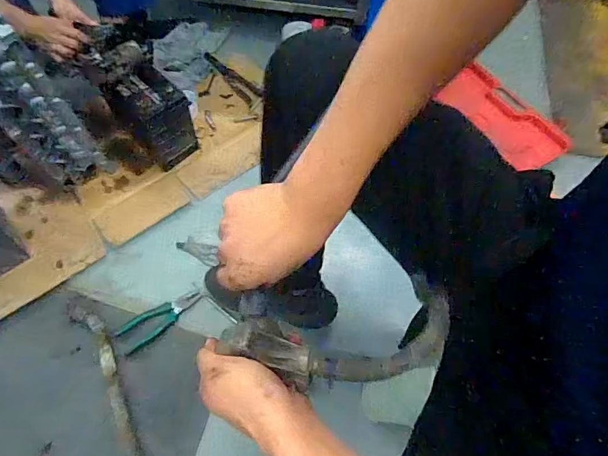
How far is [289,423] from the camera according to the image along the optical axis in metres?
0.321

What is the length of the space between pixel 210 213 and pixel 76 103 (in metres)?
0.387

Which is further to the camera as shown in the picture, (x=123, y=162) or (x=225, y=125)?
(x=225, y=125)

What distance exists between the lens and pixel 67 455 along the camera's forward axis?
759mm

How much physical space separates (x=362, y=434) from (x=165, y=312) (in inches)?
22.10

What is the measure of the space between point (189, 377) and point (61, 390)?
259mm

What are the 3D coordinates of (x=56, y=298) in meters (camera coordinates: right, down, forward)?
(-0.565, 0.160, 0.893)

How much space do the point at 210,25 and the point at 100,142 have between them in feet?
1.837

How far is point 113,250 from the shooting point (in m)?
0.964

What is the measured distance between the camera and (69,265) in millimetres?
935

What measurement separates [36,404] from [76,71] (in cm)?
70.4

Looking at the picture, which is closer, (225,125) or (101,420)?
(101,420)

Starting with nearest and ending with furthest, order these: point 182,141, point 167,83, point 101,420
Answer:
point 101,420
point 167,83
point 182,141

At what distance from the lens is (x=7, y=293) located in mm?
887

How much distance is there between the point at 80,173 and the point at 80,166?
0.091ft

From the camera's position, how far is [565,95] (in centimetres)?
121.7

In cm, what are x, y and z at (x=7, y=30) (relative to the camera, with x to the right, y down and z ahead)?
(-51.8, -34.4, 67.3)

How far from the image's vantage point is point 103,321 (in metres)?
0.868

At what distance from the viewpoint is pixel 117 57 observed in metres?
0.891

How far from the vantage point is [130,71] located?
0.912m

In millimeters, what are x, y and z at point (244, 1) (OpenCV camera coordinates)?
(-181, -670, 1212)

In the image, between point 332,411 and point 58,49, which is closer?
point 332,411

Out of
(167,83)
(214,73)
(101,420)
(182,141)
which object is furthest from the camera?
(214,73)
